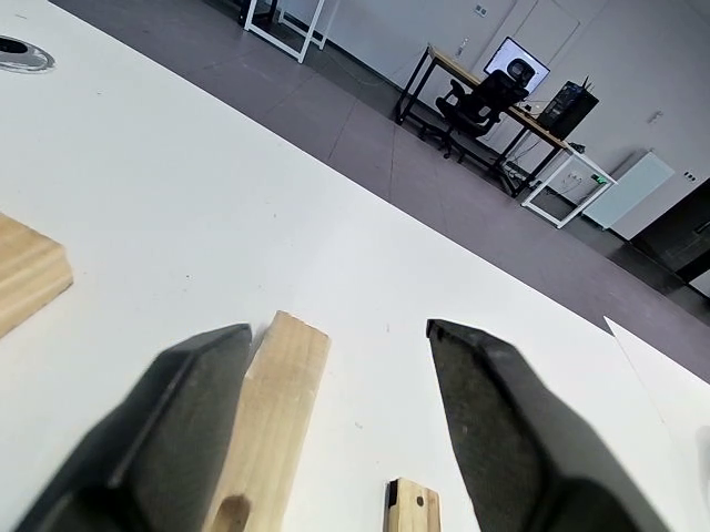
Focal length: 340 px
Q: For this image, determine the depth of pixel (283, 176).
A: 12 inches
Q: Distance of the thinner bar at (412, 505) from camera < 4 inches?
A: no
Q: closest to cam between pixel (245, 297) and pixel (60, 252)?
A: pixel (60, 252)
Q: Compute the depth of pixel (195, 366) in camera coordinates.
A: 3 inches
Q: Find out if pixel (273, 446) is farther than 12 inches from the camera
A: no
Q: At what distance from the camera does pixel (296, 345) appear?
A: 7 inches
